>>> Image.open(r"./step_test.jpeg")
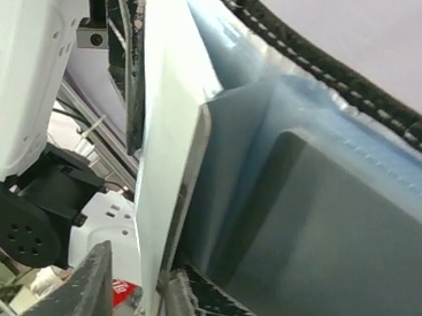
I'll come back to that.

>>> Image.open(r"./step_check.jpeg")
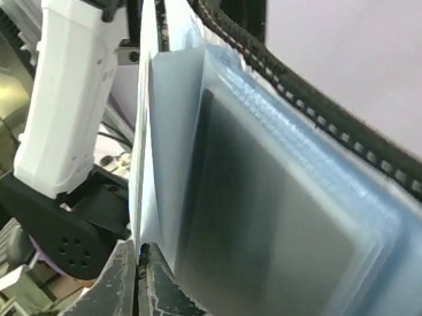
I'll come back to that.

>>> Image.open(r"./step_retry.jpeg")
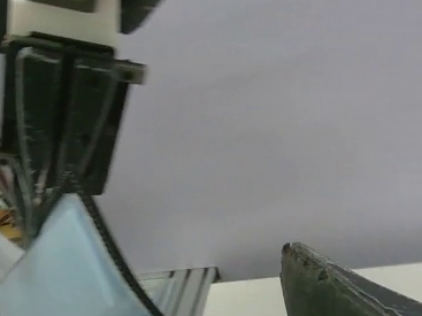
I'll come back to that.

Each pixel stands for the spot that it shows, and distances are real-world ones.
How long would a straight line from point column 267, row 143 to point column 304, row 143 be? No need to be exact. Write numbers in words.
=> Five centimetres.
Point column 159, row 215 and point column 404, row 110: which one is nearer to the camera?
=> Point column 404, row 110.
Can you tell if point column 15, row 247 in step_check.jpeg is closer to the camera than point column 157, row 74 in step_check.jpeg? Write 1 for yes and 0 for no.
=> 0
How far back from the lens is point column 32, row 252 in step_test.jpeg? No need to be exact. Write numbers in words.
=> Forty centimetres.
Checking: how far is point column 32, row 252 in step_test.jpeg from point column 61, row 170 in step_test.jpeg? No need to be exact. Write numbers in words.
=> Eight centimetres.
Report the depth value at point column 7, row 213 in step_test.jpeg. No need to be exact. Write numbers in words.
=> Thirty-nine centimetres.
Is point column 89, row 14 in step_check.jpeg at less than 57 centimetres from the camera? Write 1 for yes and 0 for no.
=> 1
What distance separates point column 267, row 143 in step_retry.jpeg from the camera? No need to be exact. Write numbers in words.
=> Seventy-one centimetres.
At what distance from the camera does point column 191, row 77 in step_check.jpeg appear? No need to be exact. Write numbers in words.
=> Twelve centimetres.
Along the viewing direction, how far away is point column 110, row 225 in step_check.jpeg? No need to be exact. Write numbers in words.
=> Forty-three centimetres.
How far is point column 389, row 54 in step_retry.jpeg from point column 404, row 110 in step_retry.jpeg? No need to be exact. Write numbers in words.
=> Seven centimetres.
